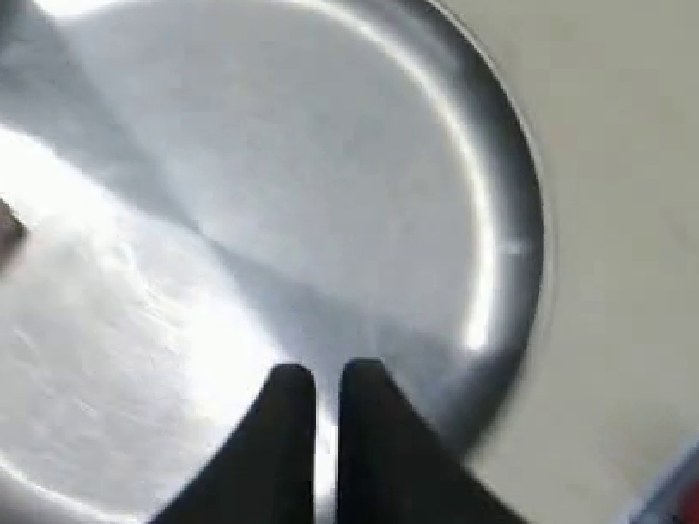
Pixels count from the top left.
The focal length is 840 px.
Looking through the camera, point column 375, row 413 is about ten centimetres away.
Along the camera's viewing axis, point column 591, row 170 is thirty-five centimetres out.
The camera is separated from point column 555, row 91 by thirty-five centimetres.
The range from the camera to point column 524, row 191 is thirty-four centimetres.
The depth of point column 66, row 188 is thirty-one centimetres.
